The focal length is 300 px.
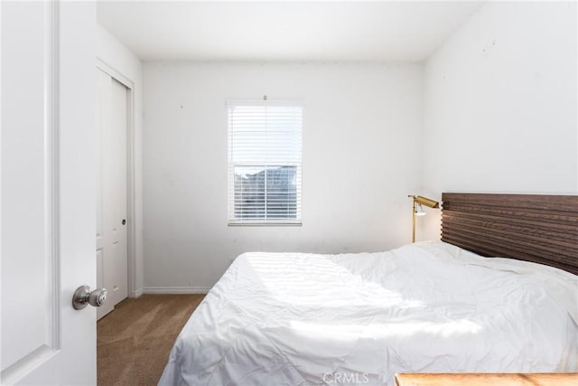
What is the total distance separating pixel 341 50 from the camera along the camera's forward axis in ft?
10.2

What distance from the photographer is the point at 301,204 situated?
137 inches

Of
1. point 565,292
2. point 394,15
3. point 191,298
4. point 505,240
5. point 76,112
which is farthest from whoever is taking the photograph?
point 191,298

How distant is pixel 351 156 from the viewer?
3449mm

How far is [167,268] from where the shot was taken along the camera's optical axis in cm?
346

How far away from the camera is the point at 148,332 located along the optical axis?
8.29ft

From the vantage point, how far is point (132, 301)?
3213 millimetres

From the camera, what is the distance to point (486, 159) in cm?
238

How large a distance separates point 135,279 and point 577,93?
393cm

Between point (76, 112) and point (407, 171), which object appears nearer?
point (76, 112)

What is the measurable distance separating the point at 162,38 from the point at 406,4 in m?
2.21

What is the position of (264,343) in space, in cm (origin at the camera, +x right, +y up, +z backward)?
(-11, -64, -129)

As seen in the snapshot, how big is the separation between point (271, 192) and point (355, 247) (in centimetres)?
115

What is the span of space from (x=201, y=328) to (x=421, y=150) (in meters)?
3.03

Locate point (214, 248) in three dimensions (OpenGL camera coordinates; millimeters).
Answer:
(-849, -628, -3447)

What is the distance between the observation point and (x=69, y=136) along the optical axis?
0.69 metres

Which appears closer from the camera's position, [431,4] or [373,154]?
[431,4]

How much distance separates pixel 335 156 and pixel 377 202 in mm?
708

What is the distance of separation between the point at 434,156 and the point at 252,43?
2192 millimetres

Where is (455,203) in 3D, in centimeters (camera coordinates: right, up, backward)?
(148, -10, -269)

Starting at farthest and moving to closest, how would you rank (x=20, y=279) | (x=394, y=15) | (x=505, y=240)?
(x=394, y=15) > (x=505, y=240) > (x=20, y=279)

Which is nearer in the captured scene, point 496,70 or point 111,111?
point 496,70

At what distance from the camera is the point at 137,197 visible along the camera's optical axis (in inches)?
132
